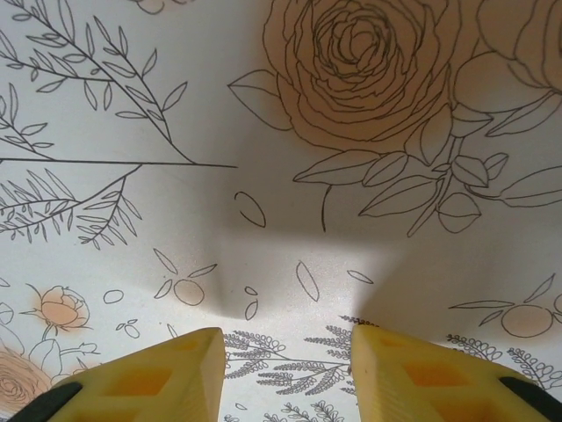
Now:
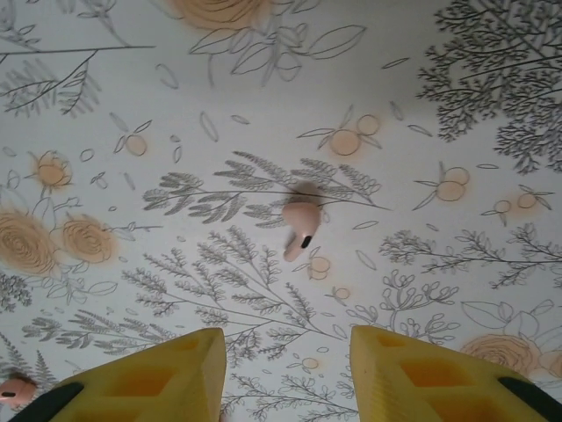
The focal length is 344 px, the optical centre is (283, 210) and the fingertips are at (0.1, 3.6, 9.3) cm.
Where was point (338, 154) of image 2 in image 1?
[511, 334]
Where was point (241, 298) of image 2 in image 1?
out of view
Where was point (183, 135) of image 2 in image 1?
[263, 288]
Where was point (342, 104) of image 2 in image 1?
[538, 271]
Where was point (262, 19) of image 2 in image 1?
[431, 142]
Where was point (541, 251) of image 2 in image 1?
out of view
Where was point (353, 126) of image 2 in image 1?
[547, 301]
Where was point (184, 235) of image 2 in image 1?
[247, 403]
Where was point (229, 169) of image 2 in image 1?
[330, 336]
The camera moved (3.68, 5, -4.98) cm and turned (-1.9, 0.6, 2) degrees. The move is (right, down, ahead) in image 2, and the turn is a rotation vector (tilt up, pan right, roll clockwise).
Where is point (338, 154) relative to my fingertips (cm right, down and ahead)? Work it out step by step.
Match in image 1: (511, 334)
Lens distortion: small
Corrected for the turn = (511, 334) rotated by (1.9, -0.6, -2) degrees = (507, 313)
Disparity in x = 507 - 338 = 169 px
Pixels from centre = 507 - 283 = 224 px
Depth = (focal length * move right - pixels from centre * move ahead) / disparity = (344 * 3.68 - 224 * (-4.98)) / 169 = (1265.92 - (-1115.52)) / 169 = 2381.44 / 169 = 14.1 cm
Right of the camera = (x - centre x) * depth / focal length = (338 - 283) * 14.1 / 344 = 2.3 cm
Down from the camera = (y - centre y) * depth / focal length = (154 - 210) * 14.1 / 344 = -2.3 cm
From the fingertips = (right, down, depth) - fingertips = (2.3, -2.3, 14.1) - (0.1, 3.6, 9.3) = (2.2, -5.9, 4.8) cm
If I closed now, would that point be between the fingertips? no
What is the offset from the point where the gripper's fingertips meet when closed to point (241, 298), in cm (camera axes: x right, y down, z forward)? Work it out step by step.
Match in image 1: out of view, so can't triangulate
Depth by eye ≈ 18.1 cm
Right of the camera = (x - centre x) * depth / focal length = (241 - 283) * 18.1 / 344 = -2.2 cm
Down from the camera = (y - centre y) * depth / focal length = (298 - 210) * 18.1 / 344 = 4.6 cm
From the fingertips = (right, down, depth) - fingertips = (-2.2, 4.6, 18.1) - (0.1, 3.6, 9.3) = (-2.3, 1.0, 8.8) cm
If I closed now, would that point be between the fingertips? no
